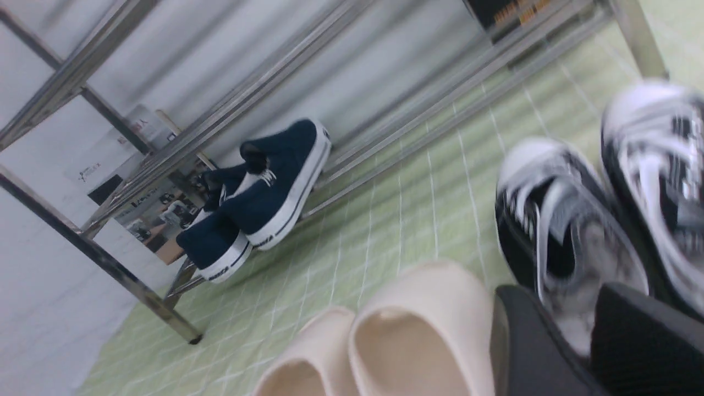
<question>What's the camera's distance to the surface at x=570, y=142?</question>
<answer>Looking through the camera, the surface at x=570, y=142 is about 0.483 metres away.</answer>
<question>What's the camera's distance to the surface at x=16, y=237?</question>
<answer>Looking through the camera, the surface at x=16, y=237 is about 0.986 metres away.</answer>
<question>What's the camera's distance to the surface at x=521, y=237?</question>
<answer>Looking through the camera, the surface at x=521, y=237 is about 0.328 metres away.</answer>
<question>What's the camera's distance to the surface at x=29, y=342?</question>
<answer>Looking through the camera, the surface at x=29, y=342 is about 0.991 metres away.</answer>
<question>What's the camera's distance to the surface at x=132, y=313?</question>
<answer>Looking through the camera, the surface at x=132, y=313 is about 1.067 metres away.</answer>
